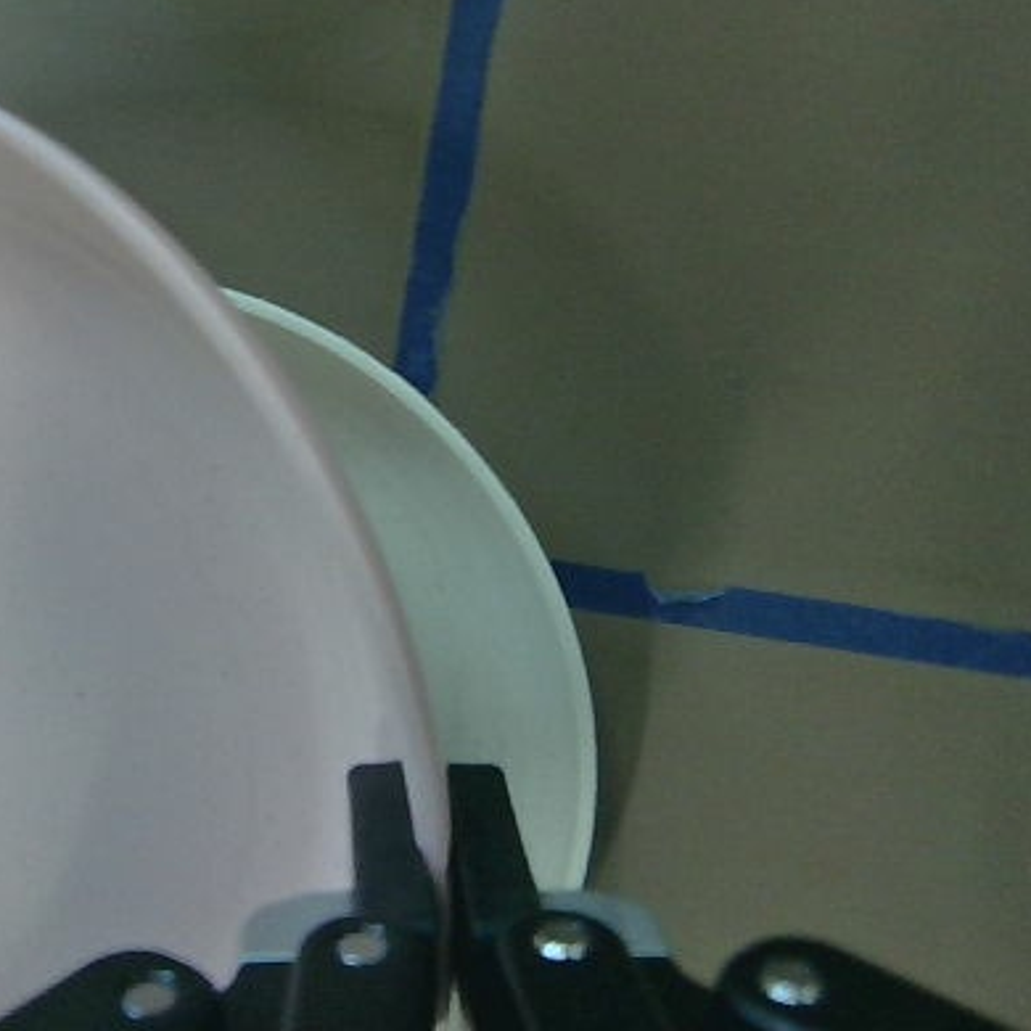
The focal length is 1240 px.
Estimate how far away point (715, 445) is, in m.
0.266
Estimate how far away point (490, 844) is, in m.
0.136
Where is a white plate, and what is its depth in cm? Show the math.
Pixel: (485, 606)
Edges: (350, 344), (589, 860)
Apparent size = sqrt((589 - 350)^2 + (860 - 344)^2) = 569 px
Actual size: about 11.7 cm
Distance = focal length * actual size / apparent size = 1240 * 11.7 / 569 = 25.5 cm
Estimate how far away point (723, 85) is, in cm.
25.5
